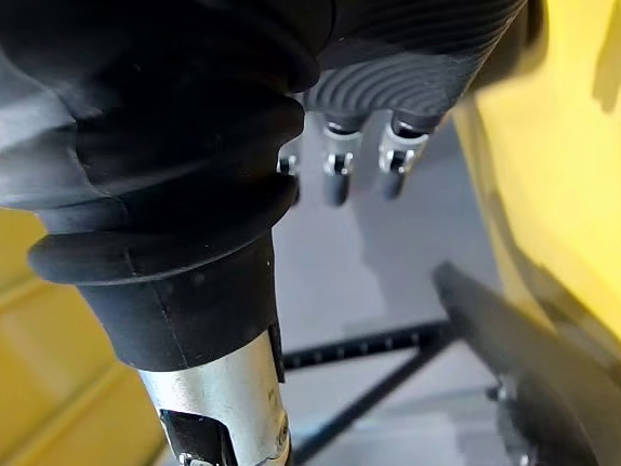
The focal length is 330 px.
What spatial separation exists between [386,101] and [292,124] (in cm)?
5.1

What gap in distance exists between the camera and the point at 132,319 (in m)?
0.069

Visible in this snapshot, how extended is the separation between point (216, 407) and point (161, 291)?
42 millimetres

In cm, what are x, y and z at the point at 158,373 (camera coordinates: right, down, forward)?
(-3.8, 3.5, 7.9)

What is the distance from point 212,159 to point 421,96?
7.7 cm

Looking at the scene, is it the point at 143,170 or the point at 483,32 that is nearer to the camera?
the point at 143,170

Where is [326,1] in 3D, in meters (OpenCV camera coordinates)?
(0.003, -0.042, 0.061)

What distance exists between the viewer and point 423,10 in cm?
7.4

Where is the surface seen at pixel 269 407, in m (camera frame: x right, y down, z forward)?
(-0.012, 0.052, 0.096)

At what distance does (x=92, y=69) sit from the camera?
0.044m

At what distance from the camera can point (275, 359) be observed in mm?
95

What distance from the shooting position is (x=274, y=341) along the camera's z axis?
91mm

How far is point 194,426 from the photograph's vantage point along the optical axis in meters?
0.089

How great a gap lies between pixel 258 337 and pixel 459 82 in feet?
0.306

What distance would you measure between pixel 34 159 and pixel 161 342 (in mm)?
44

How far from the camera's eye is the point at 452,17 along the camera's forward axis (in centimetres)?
7.7

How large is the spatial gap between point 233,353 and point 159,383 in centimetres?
2.1

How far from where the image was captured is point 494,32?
0.084m

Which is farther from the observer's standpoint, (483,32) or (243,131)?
(483,32)

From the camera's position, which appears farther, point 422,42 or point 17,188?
point 422,42

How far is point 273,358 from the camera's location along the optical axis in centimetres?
9.3
